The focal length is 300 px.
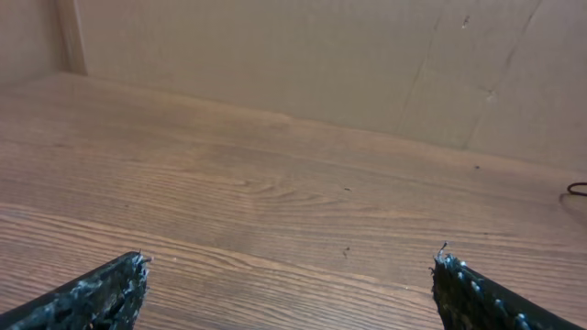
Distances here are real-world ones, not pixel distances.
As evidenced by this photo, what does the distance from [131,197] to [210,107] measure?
0.290 metres

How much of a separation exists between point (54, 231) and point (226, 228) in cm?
16.9

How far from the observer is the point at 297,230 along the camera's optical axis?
0.347 meters

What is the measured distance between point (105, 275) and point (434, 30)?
59.7 centimetres

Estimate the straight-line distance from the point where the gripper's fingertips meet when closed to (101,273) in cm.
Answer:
5.3

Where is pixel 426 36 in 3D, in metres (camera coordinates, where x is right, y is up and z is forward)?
(0.236, 0.231, 0.527)

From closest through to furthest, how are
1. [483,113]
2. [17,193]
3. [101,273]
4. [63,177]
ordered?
[101,273] < [17,193] < [63,177] < [483,113]

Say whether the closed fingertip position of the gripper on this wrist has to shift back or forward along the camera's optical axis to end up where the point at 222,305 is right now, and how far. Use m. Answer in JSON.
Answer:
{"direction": "forward", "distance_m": 0.163}

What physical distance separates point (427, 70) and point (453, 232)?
318 millimetres

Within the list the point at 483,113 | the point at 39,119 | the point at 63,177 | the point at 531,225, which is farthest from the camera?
the point at 483,113

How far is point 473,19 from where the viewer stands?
506 millimetres

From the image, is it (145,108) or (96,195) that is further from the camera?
(145,108)

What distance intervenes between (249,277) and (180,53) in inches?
19.28

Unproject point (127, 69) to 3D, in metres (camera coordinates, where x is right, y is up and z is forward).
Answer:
(-0.354, 0.203, 0.623)

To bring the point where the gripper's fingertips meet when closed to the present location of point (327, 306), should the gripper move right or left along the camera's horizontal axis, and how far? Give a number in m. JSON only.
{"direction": "right", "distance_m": 0.031}

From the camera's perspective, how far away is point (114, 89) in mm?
602

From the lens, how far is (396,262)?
1.079 feet

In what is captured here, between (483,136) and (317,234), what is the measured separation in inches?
18.36

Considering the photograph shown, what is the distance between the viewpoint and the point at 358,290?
0.292m

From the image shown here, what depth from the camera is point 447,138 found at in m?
0.618

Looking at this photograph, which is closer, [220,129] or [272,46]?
[220,129]

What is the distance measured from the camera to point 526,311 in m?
0.062

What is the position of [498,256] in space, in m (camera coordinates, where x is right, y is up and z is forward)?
(0.249, -0.111, 0.360)

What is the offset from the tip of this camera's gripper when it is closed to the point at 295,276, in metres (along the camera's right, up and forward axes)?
(0.002, -0.076, 0.199)

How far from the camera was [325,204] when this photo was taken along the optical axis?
393mm

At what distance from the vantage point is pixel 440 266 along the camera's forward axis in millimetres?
93

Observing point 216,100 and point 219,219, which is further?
point 216,100
